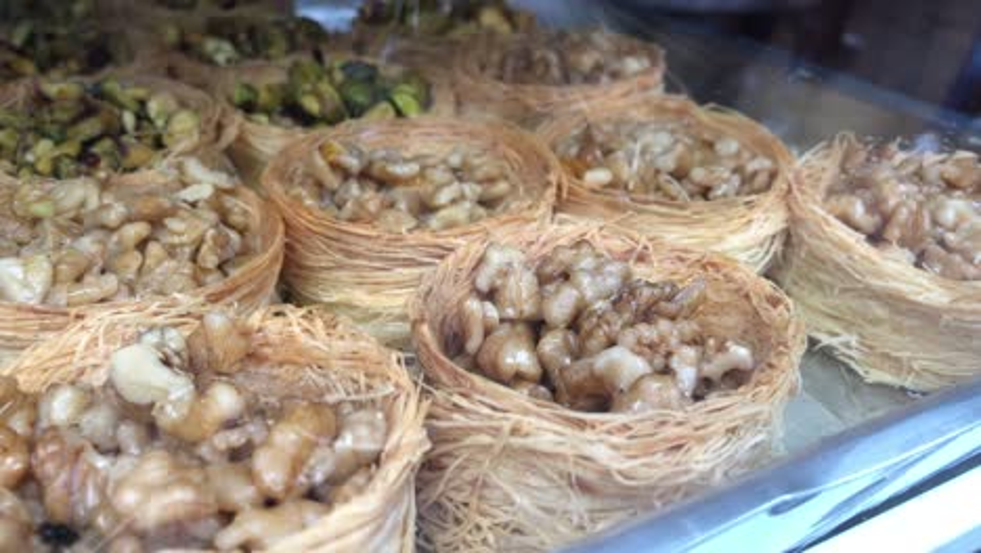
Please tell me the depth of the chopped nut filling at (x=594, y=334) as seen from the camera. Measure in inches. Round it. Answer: ~11 inches.
